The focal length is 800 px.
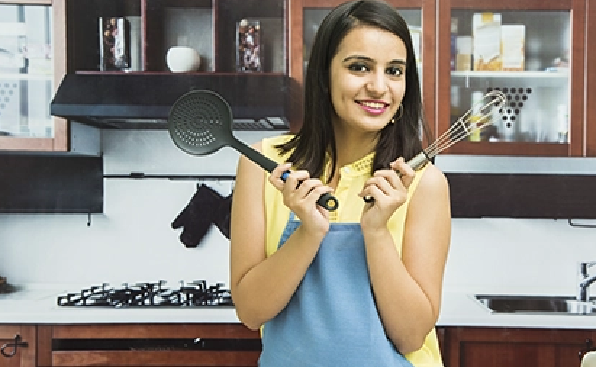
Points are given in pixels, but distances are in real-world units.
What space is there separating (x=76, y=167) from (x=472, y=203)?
1.39 m

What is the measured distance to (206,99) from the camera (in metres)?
1.73

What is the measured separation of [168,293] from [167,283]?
98 mm

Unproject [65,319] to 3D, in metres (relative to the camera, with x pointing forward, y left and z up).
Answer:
(2.45, 0.70, -0.41)

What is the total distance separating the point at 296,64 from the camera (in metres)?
2.61

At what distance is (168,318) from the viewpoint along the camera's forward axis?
2438mm

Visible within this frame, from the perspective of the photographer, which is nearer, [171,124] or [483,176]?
[171,124]

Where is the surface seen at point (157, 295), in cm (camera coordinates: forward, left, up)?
(269, 47, -37)

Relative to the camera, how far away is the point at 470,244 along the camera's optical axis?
2801mm

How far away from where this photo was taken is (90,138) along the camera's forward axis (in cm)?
281

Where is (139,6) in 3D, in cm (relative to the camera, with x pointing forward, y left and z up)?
(267, 52, 58)

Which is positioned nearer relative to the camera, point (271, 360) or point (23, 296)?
point (271, 360)

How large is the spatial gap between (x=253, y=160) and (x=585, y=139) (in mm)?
1523

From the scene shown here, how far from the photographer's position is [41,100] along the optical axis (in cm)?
269

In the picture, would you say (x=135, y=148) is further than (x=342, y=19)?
Yes

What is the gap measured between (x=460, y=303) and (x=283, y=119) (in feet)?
2.74

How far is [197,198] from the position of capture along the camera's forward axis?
9.22 feet

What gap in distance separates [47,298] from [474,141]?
4.94 feet

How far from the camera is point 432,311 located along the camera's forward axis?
1419 millimetres

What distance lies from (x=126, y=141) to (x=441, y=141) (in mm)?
1098

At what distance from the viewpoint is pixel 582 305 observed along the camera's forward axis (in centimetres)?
268
